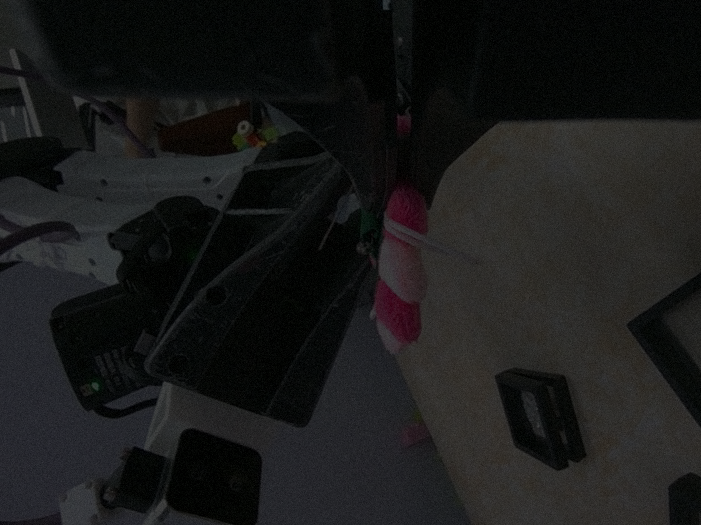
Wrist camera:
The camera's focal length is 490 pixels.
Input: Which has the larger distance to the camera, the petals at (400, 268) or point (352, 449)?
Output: Of the petals at (400, 268) and point (352, 449), the more remote from the camera is point (352, 449).
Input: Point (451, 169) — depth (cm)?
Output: The z-distance from the camera to point (451, 169) is 11 cm.
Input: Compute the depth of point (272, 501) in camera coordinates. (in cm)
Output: Along the camera's viewing axis, point (272, 501) is 64 cm out.
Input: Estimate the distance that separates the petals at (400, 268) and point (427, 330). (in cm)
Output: A string stretched from the petals at (400, 268) to point (427, 330) would measure 47 cm.
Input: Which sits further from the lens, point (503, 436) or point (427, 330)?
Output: In this photo, of point (427, 330) and point (503, 436), the more distant one is point (427, 330).
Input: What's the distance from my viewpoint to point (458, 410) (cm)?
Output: In camera coordinates, point (458, 410) has a depth of 56 cm.
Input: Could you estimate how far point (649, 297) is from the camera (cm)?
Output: From the look of it, point (649, 297) is 28 cm from the camera.
